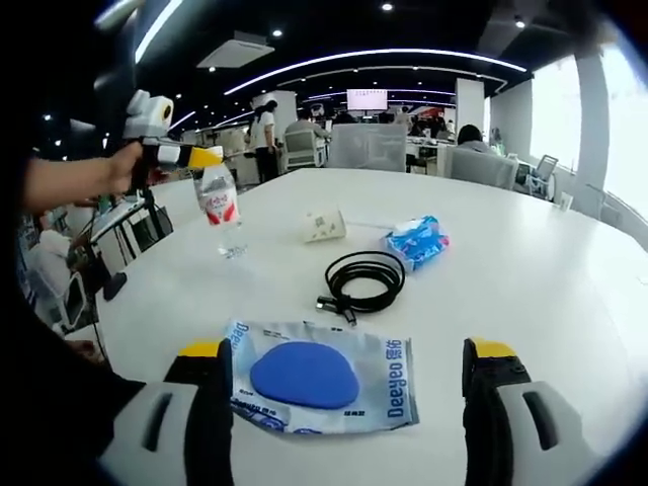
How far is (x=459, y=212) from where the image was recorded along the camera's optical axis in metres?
0.56

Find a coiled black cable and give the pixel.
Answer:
[362,278]

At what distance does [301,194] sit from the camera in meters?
0.75

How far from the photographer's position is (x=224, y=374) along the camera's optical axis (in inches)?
2.65

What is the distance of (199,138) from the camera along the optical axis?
4197 millimetres

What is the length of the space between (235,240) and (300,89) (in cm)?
660.9

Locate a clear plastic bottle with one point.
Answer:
(220,213)

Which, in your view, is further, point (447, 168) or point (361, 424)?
point (447, 168)

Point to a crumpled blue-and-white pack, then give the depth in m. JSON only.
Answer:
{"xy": [417, 239], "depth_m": 0.369}

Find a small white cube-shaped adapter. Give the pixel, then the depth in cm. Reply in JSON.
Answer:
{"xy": [325, 225], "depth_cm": 41.6}

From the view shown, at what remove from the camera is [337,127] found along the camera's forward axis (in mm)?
1189

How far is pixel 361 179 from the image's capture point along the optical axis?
2.900ft

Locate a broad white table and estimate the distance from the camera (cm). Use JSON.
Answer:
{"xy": [527, 263], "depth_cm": 33.0}

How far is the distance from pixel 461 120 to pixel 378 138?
17.547 ft

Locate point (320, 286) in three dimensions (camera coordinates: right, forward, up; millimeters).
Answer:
(-35, 329, -60)

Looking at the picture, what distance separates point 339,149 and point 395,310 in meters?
1.16

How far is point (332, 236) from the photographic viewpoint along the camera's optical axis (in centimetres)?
44.0

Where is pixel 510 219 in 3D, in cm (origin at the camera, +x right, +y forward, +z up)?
(52.4, 51.5, 8.7)

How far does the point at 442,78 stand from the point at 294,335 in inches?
273.71

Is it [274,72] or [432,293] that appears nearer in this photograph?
[432,293]

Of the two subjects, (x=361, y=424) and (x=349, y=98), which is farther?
(x=349, y=98)

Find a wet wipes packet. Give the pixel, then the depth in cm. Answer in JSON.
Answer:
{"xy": [322, 375], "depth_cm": 19.2}

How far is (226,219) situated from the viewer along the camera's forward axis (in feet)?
0.95
